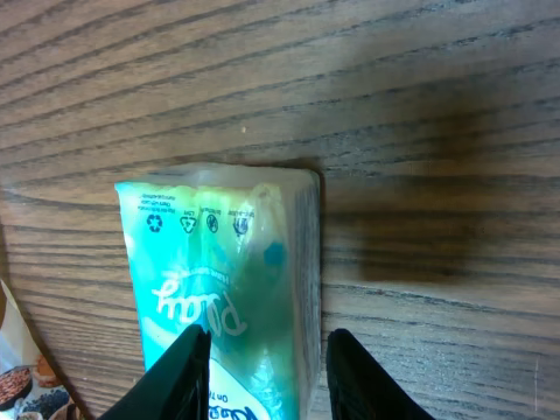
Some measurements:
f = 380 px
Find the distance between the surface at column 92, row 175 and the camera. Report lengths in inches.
The camera is 5.2 inches from the surface at column 92, row 175.
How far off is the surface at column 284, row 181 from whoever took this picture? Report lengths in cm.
Estimated at 9.1 centimetres.
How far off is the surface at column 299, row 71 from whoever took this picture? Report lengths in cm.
About 10.1 centimetres.
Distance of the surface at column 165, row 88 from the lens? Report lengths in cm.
11.5 centimetres or so.
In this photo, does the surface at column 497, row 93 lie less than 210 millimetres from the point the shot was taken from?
yes
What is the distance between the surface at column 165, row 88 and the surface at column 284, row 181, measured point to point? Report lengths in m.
About 0.053 metres, straight-line.
